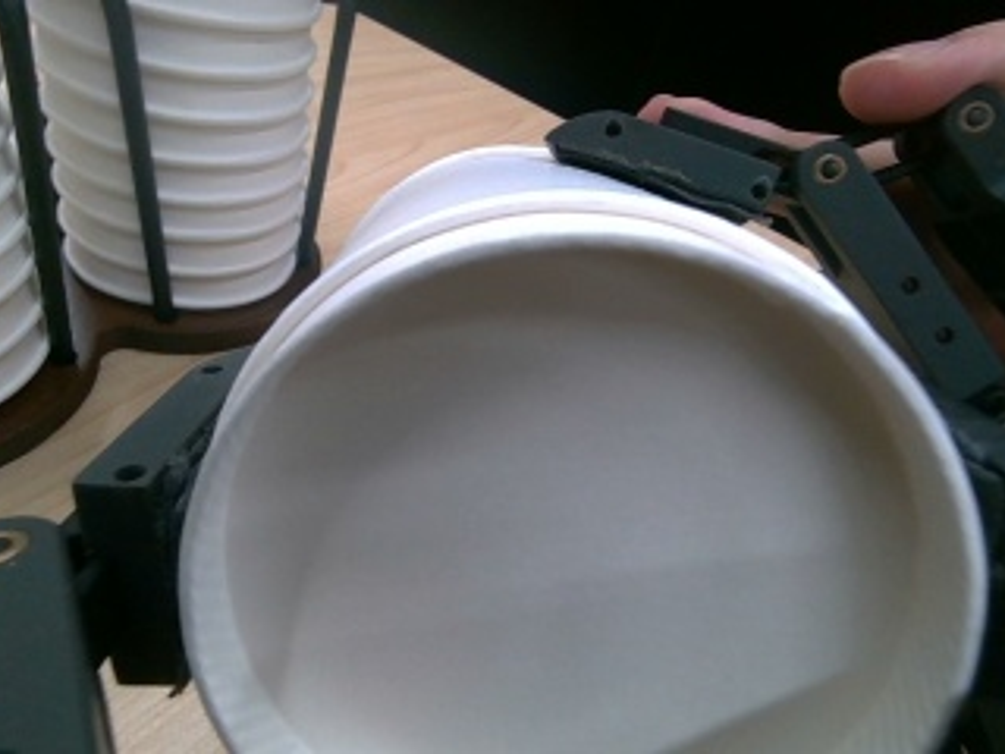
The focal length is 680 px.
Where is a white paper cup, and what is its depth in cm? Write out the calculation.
Pixel: (585, 526)
Edges: (208, 453), (956, 453)
Size in pixels = 956 - 208 = 748 px
True size ≈ 7.4 cm
Distance from the camera = focal length · true size / size in pixels = 680 · 7.4 / 748 = 6.7 cm
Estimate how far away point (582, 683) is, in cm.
7.7
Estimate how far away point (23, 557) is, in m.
0.064
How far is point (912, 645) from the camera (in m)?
0.073
